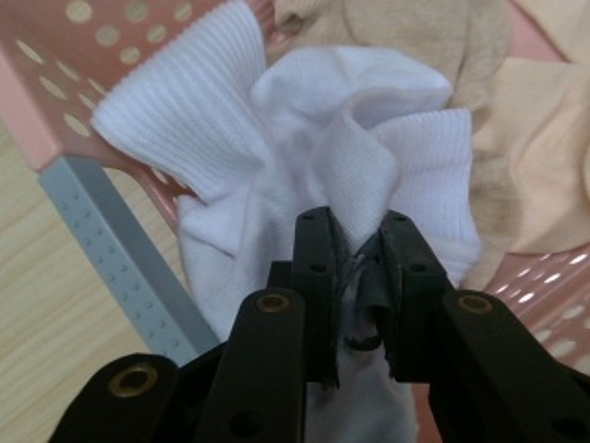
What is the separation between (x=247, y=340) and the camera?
6.3 centimetres

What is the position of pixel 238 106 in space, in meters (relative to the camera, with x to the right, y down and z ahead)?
(-0.014, -0.029, 0.101)

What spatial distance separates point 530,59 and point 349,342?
0.148 m

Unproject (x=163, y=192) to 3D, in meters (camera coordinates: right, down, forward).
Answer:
(-0.046, -0.010, 0.142)

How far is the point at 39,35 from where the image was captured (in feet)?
0.465

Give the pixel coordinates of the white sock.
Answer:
(332, 139)

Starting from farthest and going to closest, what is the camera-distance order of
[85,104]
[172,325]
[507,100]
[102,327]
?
1. [102,327]
2. [507,100]
3. [85,104]
4. [172,325]

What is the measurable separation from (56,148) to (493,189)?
0.498 ft

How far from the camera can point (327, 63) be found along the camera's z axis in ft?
0.372

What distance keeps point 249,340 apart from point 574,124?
166mm

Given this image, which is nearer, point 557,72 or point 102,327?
point 557,72

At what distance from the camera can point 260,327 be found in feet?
0.217

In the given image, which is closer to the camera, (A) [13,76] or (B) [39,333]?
(A) [13,76]

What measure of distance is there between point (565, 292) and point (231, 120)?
150 mm

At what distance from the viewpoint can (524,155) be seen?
161mm

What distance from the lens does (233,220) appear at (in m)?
0.105

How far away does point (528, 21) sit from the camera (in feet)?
0.555

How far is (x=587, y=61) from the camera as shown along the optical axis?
16.0 cm
